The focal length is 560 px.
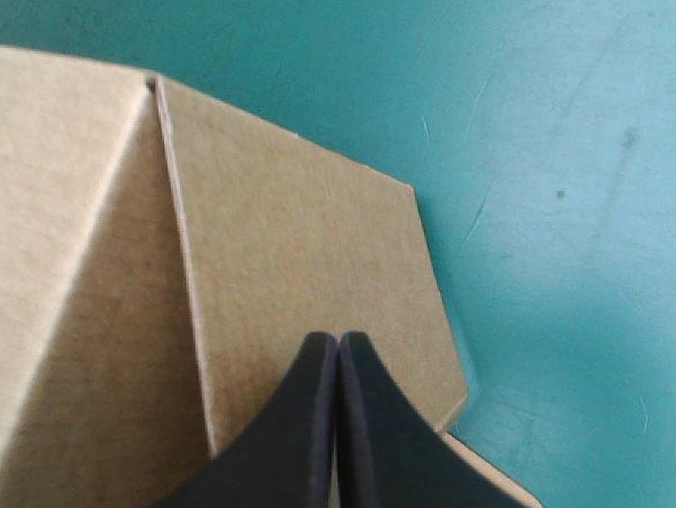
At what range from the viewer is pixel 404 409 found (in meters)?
0.090

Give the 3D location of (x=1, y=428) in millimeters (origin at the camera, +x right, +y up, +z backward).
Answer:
(-51, -26, -86)

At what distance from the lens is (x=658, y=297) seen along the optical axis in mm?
244

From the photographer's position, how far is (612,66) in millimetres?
257

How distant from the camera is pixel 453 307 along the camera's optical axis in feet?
0.918

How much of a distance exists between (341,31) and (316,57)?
2.0 cm

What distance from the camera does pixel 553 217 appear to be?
0.866 ft

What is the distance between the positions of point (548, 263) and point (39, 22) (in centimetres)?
38.9

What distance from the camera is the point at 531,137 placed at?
10.62 inches

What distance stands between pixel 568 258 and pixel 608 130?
0.198 feet

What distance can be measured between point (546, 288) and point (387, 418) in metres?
0.197

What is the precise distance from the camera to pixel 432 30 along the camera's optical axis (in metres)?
0.292

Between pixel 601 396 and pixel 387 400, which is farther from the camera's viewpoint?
pixel 601 396

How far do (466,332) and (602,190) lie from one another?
90mm

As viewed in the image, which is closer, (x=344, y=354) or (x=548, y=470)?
(x=344, y=354)

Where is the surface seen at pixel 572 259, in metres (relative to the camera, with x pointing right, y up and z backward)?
(0.106, -0.002, -0.259)

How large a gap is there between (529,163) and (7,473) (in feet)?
0.800

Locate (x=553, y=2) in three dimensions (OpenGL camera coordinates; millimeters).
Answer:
(104, 121, -269)

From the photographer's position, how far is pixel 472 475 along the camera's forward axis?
0.073 m

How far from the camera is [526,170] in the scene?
0.886 ft

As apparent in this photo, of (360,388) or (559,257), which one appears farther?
(559,257)
